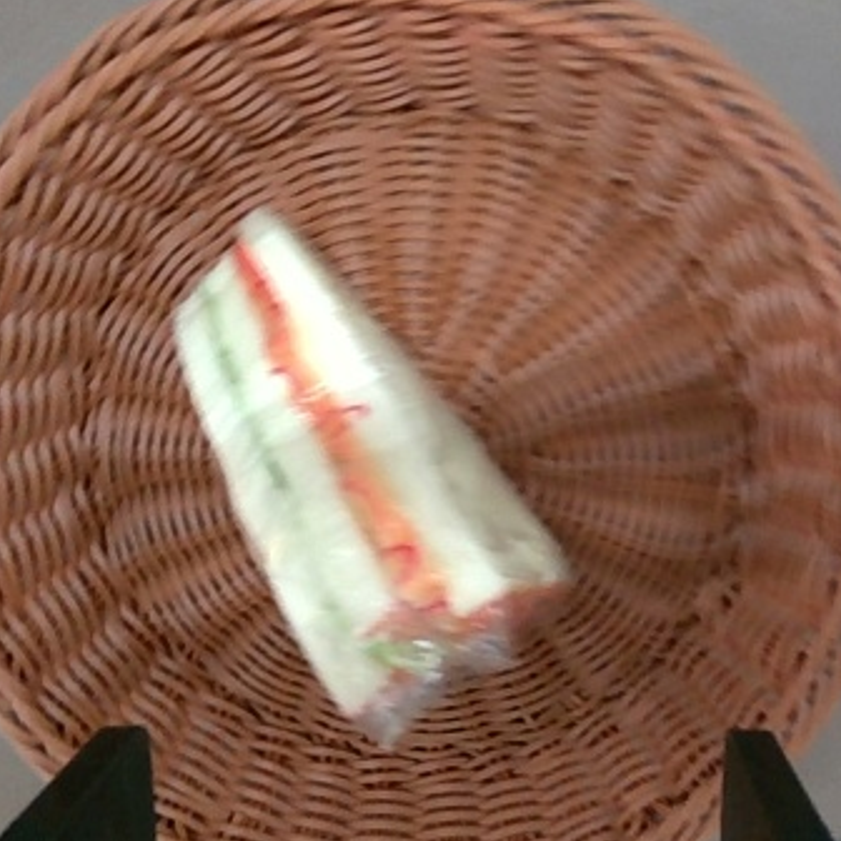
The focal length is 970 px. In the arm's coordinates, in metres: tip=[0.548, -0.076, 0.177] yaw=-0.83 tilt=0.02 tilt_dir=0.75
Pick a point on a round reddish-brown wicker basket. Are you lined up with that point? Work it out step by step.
Round reddish-brown wicker basket: pixel (596, 234)
Going straight down, the gripper lands at: (460, 639)
Offset right in the image ≈ 0.040 m
Offset up in the image ≈ 0.094 m
Image right, in the arm's axes = (cos(yaw), sin(yaw)) = (cos(-0.83), sin(-0.83)) = (0.675, -0.738)
Image up, in the arm's axes = (-sin(yaw), cos(yaw)) = (0.738, 0.675)
Move = offset right · image right + offset up · image up = 0.040 · (0.675, -0.738) + 0.094 · (0.738, 0.675) = (0.096, 0.034) m
New position = tip + move = (0.548, -0.076) + (0.096, 0.034) = (0.644, -0.042) m
Length of the move = √(0.096² + 0.034²) = 0.102 m
Lined up (within 0.02 m)? 0.102 ≥ 0.02, so no
